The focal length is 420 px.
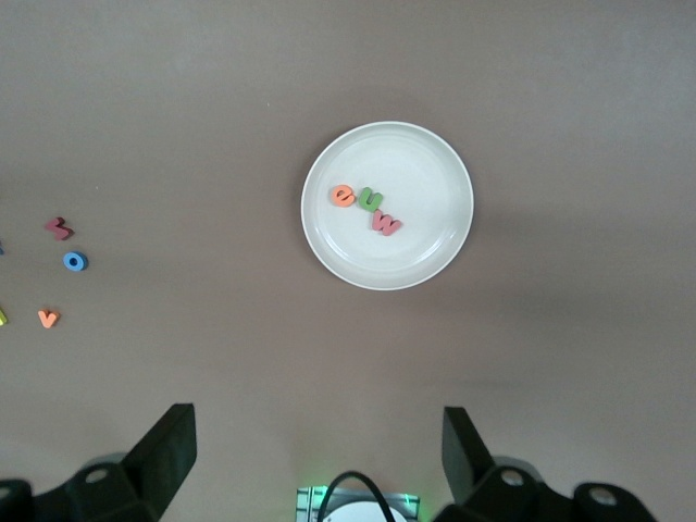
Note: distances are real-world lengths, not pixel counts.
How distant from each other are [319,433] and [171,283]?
12.03 inches

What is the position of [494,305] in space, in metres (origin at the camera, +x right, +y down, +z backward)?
(0.188, 0.056, -0.551)

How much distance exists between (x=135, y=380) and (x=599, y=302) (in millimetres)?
649

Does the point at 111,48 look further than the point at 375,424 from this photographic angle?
No

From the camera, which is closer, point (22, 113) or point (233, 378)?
point (22, 113)

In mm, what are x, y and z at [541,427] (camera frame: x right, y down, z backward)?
(281, 244, -616)

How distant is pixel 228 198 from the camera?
0.509 metres

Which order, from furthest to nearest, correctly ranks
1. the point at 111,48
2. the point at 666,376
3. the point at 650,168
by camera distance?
1. the point at 666,376
2. the point at 650,168
3. the point at 111,48

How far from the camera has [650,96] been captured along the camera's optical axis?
0.463 metres

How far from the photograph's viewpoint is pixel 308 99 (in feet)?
1.539

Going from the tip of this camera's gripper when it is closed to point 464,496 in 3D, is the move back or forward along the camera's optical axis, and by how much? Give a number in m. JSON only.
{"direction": "back", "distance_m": 0.047}

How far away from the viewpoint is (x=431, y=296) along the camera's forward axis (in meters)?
0.548

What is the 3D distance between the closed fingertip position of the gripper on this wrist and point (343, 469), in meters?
0.552

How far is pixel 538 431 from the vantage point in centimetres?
61.8

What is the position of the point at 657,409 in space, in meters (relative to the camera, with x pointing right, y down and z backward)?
(0.442, 0.212, -0.601)

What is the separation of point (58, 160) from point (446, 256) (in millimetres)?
477

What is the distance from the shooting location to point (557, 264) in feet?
1.740

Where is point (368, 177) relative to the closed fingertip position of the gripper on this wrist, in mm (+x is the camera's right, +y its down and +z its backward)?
(31, -159, -328)

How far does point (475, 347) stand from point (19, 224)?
611mm

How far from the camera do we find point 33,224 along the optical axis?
52.2cm

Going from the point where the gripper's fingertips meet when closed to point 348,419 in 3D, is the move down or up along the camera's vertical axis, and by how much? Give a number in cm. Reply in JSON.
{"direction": "down", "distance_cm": 17.0}

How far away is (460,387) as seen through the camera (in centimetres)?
59.5

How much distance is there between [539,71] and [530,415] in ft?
1.517

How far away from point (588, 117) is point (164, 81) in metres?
0.478

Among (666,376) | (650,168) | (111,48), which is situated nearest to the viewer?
(111,48)

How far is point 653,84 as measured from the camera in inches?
18.06

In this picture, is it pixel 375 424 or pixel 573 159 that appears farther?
pixel 375 424
